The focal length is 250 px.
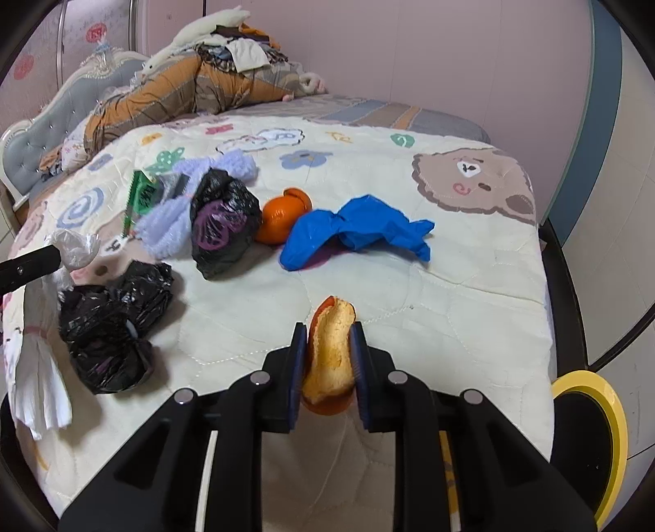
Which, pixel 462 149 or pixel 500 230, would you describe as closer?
pixel 500 230

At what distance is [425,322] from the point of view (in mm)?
165

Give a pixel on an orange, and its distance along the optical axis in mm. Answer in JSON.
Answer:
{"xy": [283, 215], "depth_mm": 213}

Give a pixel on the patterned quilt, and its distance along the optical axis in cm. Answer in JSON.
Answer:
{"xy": [430, 307], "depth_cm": 17.4}

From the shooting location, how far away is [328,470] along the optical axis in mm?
97

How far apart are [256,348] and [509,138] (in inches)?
64.91

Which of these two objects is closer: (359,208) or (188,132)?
(359,208)

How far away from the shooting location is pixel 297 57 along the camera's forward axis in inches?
51.60

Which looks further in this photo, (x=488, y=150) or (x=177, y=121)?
(x=177, y=121)

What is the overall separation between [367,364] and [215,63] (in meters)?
1.394

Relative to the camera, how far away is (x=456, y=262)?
0.202m

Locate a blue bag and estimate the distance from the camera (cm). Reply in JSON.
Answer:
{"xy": [356, 233], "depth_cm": 18.6}

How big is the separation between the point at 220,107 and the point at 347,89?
842 millimetres

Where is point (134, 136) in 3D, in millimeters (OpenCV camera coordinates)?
(-506, -336, 443)

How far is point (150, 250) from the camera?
18.6cm

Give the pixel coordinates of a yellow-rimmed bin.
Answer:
[590, 434]

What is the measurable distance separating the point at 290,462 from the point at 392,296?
0.129 m

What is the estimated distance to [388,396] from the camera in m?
0.073

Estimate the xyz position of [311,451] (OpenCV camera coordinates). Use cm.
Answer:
(-0.9, 9.6, 10.4)

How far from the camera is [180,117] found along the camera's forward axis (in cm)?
88.3

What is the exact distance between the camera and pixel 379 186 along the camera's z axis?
11.34 inches
